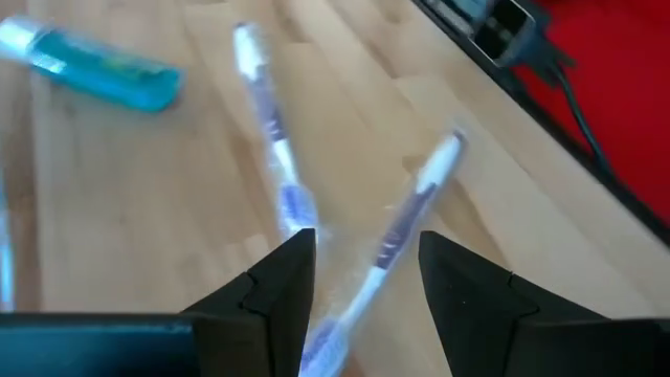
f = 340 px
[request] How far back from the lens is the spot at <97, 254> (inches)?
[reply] 5.7 in or so.
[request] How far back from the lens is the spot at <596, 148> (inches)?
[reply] 10.4 in or so.
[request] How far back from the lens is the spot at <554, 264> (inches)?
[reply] 7.4 in or so.
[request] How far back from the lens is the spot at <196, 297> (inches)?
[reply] 5.6 in or so.
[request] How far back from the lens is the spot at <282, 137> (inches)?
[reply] 7.8 in or so.
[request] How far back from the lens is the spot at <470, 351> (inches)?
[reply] 2.9 in or so.
